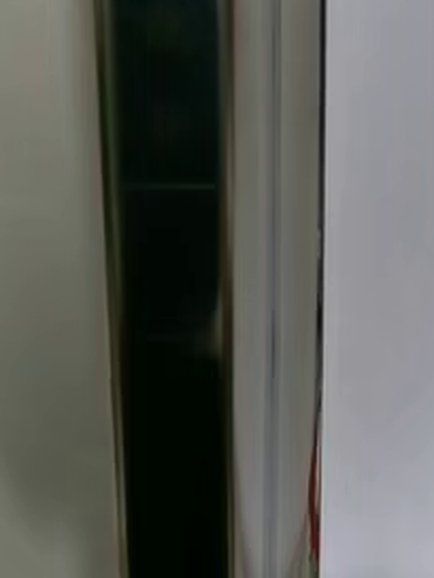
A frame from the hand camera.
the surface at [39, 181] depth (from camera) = 104mm
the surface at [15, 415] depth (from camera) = 113mm
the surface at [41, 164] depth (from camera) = 103mm
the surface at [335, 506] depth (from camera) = 123mm
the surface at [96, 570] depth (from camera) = 122mm
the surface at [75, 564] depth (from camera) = 122mm
